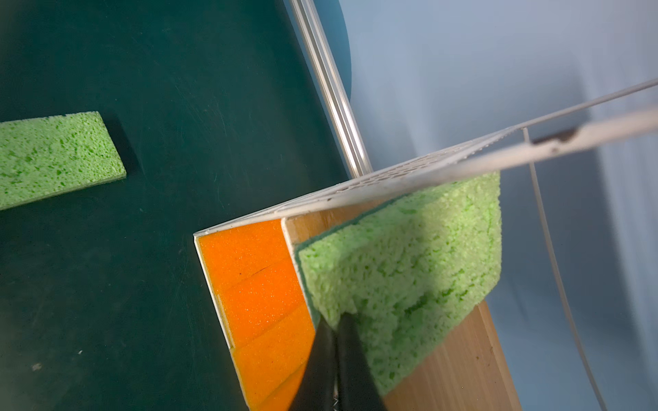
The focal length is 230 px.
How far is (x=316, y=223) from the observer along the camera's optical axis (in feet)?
0.424

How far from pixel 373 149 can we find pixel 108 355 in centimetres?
43.8

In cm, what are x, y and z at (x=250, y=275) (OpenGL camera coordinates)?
(-10.7, -10.7, -30.7)

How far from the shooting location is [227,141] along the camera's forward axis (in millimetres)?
356

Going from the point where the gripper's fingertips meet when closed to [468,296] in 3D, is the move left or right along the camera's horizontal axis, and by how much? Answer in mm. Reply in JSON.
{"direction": "right", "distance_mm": 76}

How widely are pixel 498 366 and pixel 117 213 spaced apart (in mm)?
432

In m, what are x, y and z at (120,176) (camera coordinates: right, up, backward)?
(-0.239, 0.013, -0.261)

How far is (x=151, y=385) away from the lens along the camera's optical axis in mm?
254

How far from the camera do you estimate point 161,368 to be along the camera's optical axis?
26.1cm

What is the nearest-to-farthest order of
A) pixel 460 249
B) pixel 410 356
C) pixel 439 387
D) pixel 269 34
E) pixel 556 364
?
pixel 410 356
pixel 460 249
pixel 439 387
pixel 556 364
pixel 269 34

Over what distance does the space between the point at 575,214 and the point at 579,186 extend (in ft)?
0.108

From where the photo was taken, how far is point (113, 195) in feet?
0.868

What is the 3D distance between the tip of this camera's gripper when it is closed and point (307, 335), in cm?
29.0

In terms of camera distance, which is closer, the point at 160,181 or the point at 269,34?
the point at 160,181

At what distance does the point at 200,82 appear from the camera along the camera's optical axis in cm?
34.8

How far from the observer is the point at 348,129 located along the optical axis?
1.325 ft

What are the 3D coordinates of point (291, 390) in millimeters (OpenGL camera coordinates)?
(-54, -254, -311)

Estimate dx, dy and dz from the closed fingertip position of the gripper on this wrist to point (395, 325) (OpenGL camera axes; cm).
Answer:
(2.8, -0.4, -0.3)

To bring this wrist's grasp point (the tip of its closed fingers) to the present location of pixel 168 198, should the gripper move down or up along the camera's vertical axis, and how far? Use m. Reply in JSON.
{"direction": "up", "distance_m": 0.040}

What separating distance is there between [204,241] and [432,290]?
26.8 cm

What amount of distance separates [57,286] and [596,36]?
57.8 centimetres

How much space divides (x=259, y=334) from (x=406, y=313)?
267mm

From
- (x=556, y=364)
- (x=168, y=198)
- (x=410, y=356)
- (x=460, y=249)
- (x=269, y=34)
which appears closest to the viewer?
(x=410, y=356)

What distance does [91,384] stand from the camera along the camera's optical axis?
22.9 centimetres

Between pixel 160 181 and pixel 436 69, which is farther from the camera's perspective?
pixel 436 69

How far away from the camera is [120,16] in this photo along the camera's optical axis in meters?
0.302

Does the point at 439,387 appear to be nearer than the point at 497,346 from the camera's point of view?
Yes
